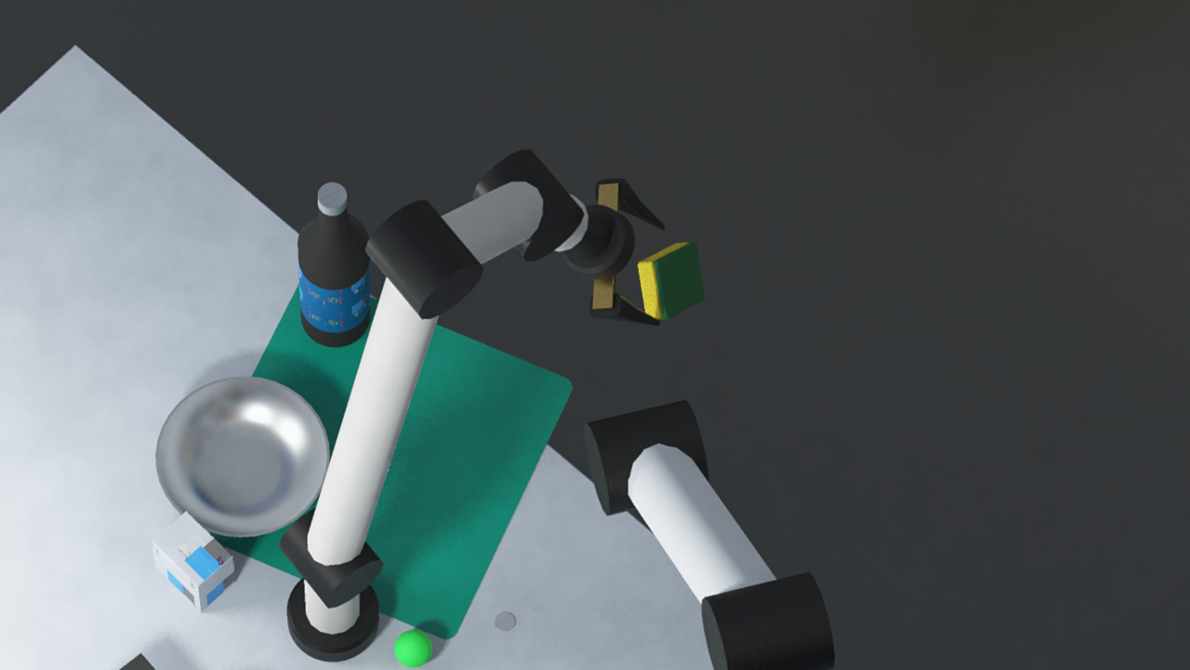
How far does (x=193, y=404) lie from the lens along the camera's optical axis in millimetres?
4610

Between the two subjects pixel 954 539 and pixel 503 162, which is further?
pixel 954 539

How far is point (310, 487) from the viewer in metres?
4.586

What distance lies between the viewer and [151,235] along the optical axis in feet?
15.510

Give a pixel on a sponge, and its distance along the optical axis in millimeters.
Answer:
(671, 280), 4372 millimeters

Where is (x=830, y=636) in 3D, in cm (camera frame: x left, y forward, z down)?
(-20.9, 380.0, 26.6)

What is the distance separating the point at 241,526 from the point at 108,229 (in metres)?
0.389

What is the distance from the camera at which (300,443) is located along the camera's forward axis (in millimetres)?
4617

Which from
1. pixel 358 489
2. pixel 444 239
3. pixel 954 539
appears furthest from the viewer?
pixel 954 539

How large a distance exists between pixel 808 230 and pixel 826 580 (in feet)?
1.597

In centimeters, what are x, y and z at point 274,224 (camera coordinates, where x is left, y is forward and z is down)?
(35.4, 474.0, -12.2)

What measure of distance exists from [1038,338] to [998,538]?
28.5cm

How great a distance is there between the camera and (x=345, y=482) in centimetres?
420.0

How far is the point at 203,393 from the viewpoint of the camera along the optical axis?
4.609m

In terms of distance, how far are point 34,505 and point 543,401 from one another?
559 millimetres

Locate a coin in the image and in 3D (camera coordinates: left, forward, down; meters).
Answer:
(504, 622), at (0.096, 4.559, 0.305)

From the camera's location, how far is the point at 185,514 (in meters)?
4.512

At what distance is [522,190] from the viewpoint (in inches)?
160.65

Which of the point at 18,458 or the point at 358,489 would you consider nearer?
the point at 358,489
